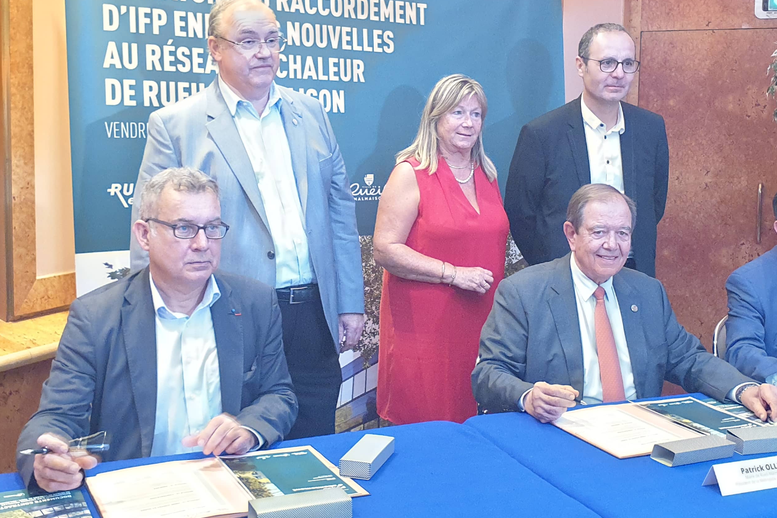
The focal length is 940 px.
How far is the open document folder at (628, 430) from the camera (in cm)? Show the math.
Endpoints: (554, 422), (702, 436)
True size: about 31.7 cm
Apparent size = sqrt((702 - 554)^2 + (436 - 422)^2) = 149 px
Depth = focal length * true size / apparent size = 940 * 31.7 / 149 = 200.0 cm
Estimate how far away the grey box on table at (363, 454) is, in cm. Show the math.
Endpoints: (347, 476), (388, 436)
True size: about 10.6 cm
Apparent size = sqrt((388 - 347)^2 + (476 - 436)^2) = 57 px
Depth = focal length * true size / apparent size = 940 * 10.6 / 57 = 174.8 cm
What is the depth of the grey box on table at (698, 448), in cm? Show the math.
Endpoints: (651, 457), (735, 443)
True size: about 16.4 cm
Apparent size = sqrt((735 - 651)^2 + (457 - 443)^2) = 85 px
Depth = focal length * true size / apparent size = 940 * 16.4 / 85 = 181.4 cm
